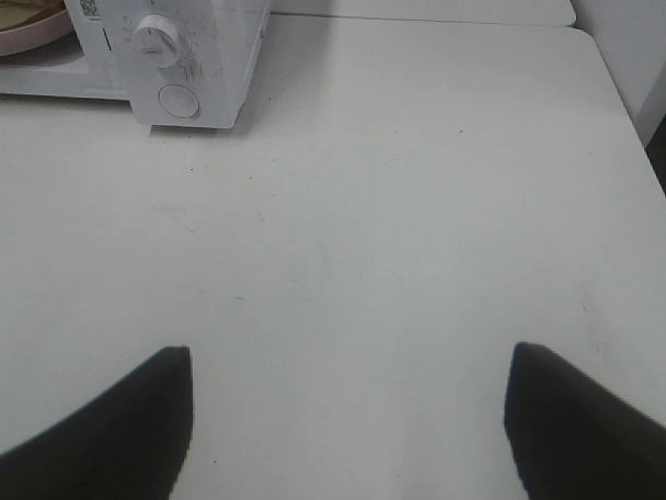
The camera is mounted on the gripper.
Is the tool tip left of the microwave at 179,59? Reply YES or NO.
NO
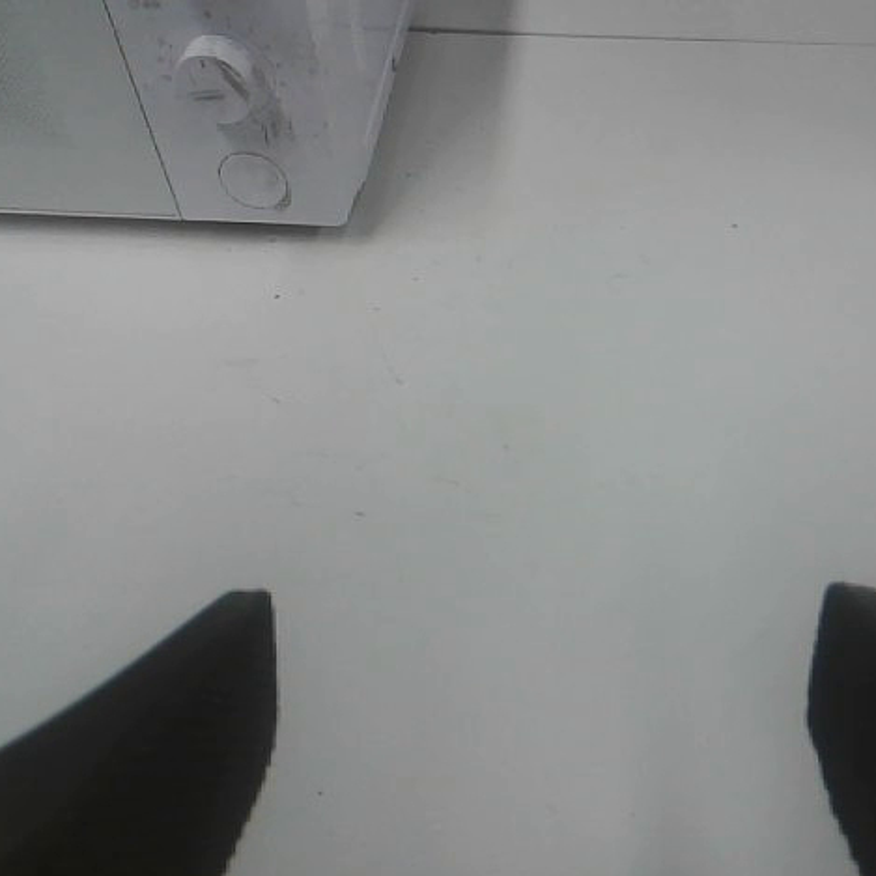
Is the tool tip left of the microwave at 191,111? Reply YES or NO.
NO
